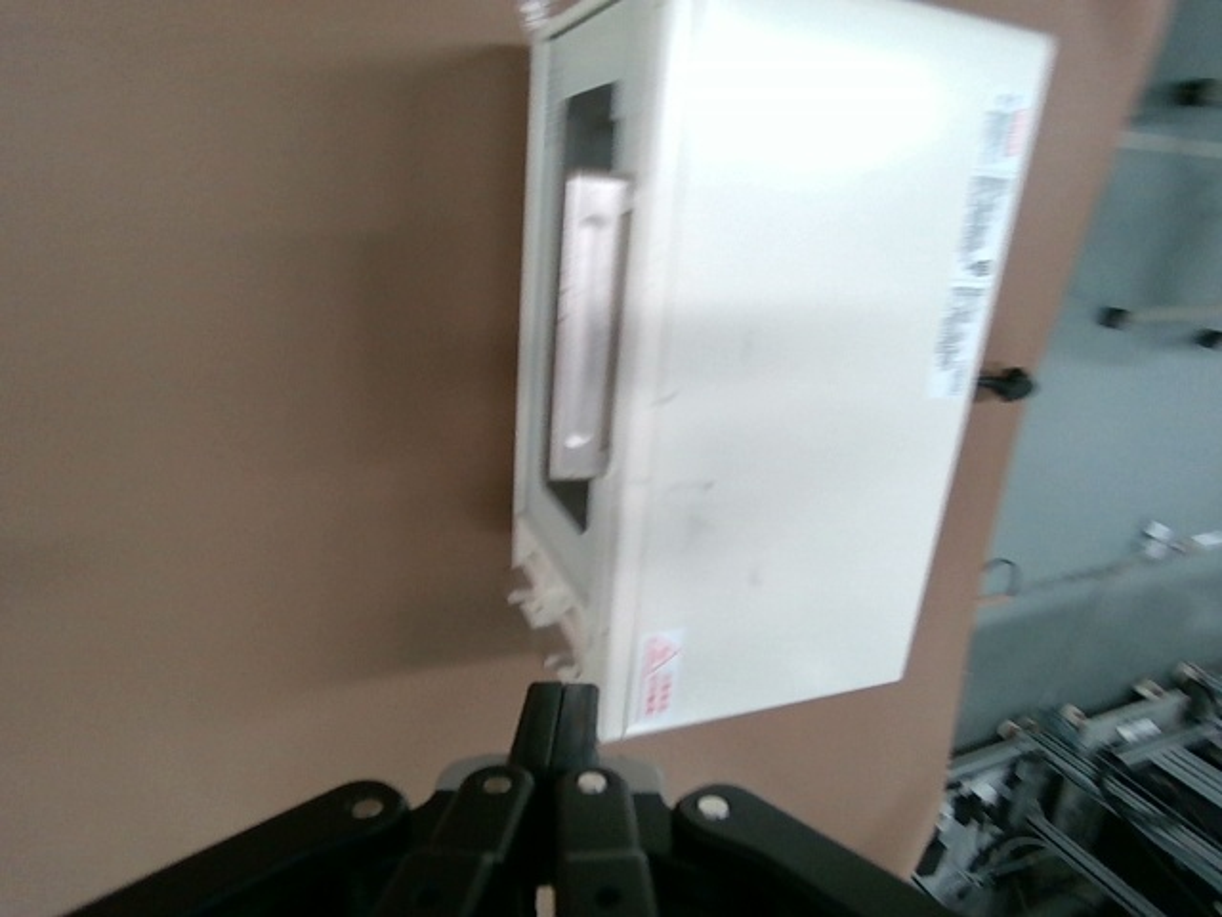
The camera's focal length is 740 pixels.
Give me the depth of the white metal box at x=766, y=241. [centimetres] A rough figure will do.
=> Around 32 centimeters.
